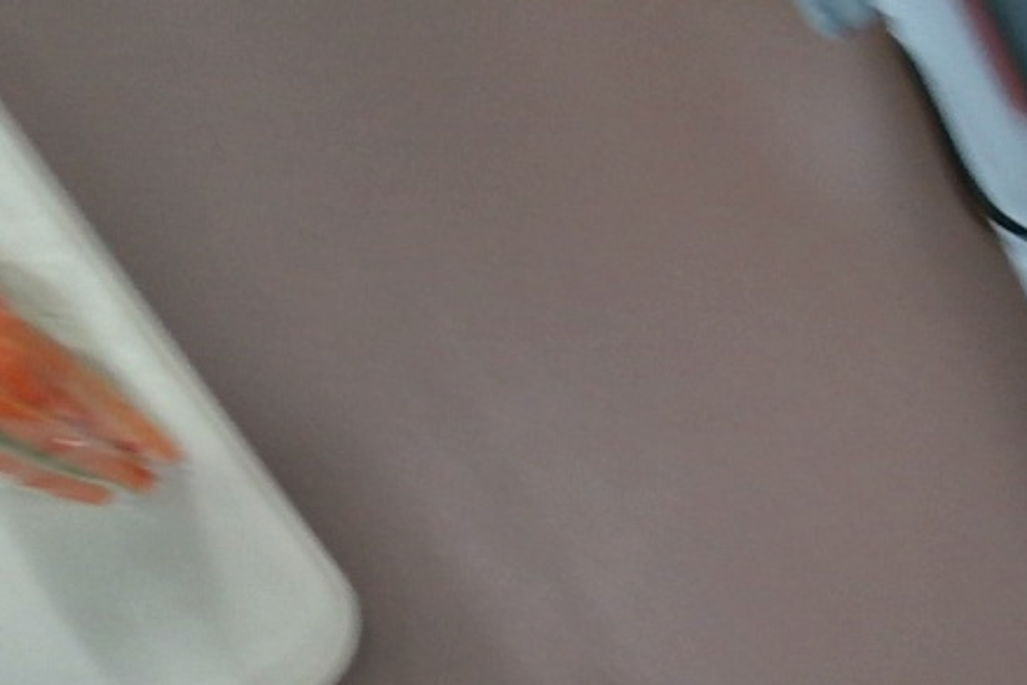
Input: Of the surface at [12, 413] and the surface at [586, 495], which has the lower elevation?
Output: The surface at [586, 495]
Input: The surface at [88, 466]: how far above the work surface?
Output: 20 millimetres
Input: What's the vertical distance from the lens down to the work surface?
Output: 400 millimetres
